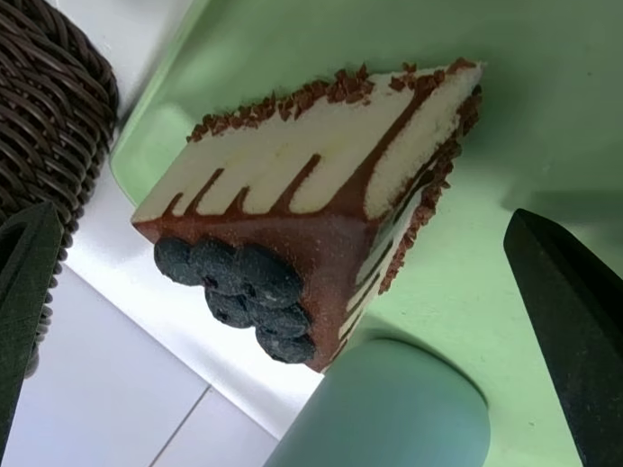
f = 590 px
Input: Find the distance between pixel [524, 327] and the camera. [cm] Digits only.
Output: 17.4
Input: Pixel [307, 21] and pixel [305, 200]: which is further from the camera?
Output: pixel [307, 21]
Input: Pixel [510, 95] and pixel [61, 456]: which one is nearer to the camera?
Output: pixel [510, 95]
